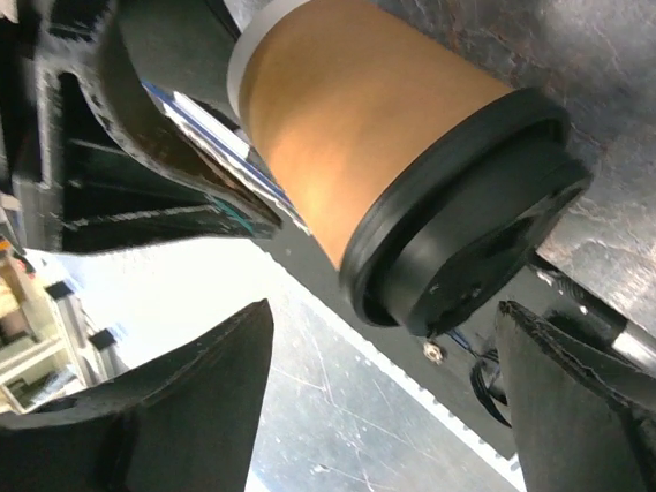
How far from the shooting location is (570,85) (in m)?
0.153

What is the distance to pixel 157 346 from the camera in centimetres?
58.6

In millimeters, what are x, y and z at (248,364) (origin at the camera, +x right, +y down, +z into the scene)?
(-18, 28, 121)

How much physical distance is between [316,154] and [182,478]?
8.2 centimetres

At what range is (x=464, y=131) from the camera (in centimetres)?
10.7

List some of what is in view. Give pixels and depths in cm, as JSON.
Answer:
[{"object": "black lid", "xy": [467, 225], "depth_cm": 10.4}]

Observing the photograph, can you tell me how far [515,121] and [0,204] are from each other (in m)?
0.161

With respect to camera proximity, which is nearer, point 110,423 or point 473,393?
point 110,423

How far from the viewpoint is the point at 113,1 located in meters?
0.115

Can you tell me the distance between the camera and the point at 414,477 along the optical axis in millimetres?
328

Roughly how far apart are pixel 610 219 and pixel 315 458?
0.342 m

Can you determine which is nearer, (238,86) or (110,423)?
(110,423)

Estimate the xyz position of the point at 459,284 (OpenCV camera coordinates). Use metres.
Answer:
(0.032, 0.009, 0.119)

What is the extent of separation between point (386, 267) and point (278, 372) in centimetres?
30.0

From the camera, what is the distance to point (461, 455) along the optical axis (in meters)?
0.280

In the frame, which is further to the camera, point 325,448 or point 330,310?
point 325,448

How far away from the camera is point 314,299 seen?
0.313 metres

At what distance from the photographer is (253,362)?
0.412 ft
